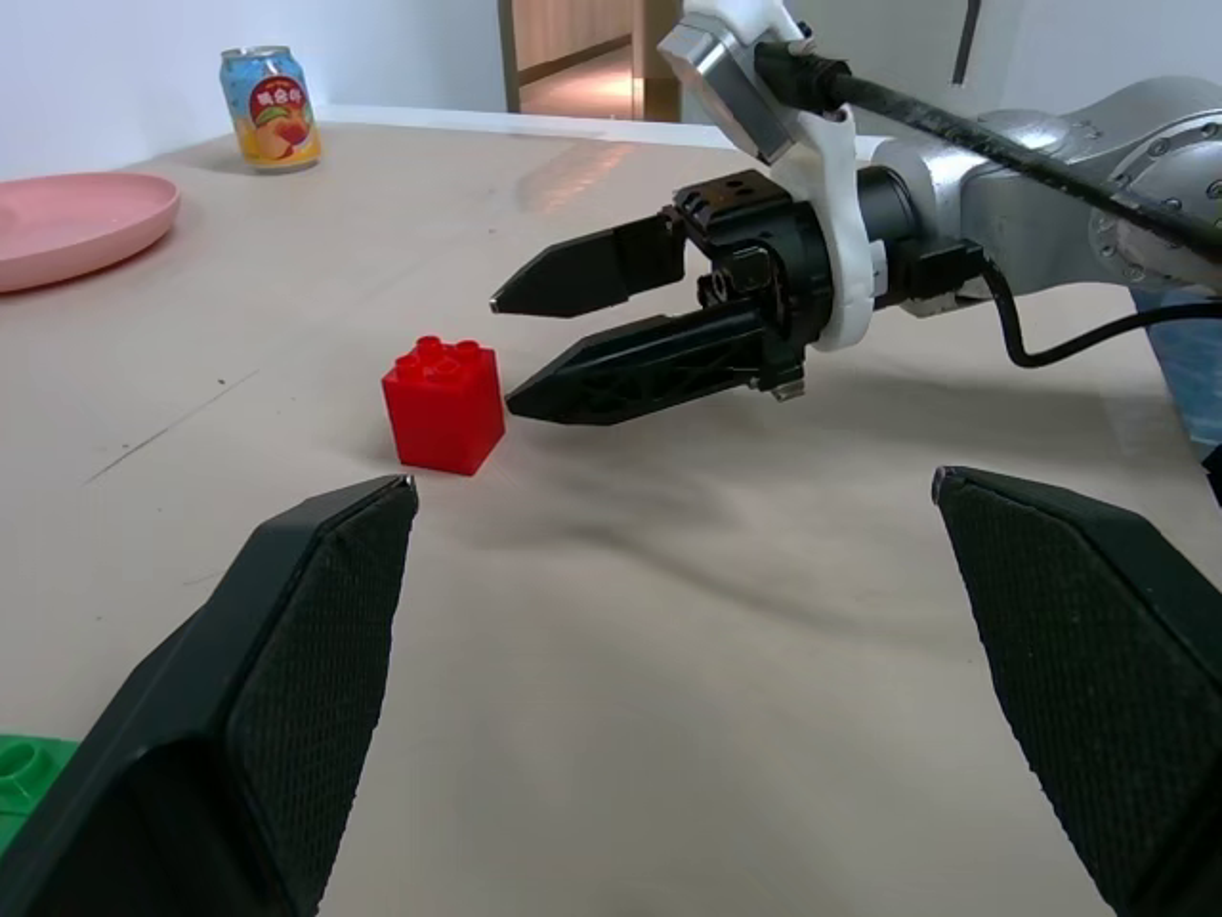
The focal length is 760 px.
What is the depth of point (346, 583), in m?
0.078
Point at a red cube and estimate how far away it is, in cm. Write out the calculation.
Pixel: (443, 390)
Endpoints: (433, 337), (454, 473)
Size in pixels = sqrt((454 - 433)^2 + (473 - 337)^2) = 138 px
True size ≈ 4.9 cm
Distance = focal length * true size / size in pixels = 760 * 4.9 / 138 = 27.0 cm
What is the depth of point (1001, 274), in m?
0.242
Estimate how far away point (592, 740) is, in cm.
18.4
